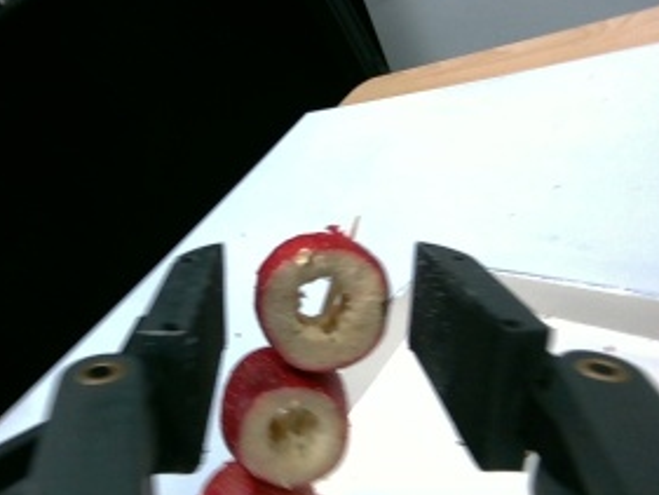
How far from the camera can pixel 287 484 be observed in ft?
0.305

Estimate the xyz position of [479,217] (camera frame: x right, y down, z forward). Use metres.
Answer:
(0.086, -0.018, 0.308)

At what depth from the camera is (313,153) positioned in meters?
0.524

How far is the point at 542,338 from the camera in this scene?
0.232 feet

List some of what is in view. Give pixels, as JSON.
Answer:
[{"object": "top slice", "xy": [322, 299]}]

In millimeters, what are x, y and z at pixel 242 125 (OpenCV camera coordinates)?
(-221, -307, 1269)

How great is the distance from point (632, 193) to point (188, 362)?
10.02 inches

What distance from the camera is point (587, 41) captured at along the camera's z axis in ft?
1.392

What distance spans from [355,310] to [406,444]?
154 millimetres

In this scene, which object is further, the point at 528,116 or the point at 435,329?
the point at 528,116

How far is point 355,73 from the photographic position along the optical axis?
1.422 m

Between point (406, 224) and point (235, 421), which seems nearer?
point (235, 421)

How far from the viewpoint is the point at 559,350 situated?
213mm

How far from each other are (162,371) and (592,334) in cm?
19.1

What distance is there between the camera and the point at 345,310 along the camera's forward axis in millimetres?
83

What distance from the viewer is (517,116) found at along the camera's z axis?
368 mm

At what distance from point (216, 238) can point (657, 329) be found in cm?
37.8

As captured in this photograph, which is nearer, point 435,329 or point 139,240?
point 435,329
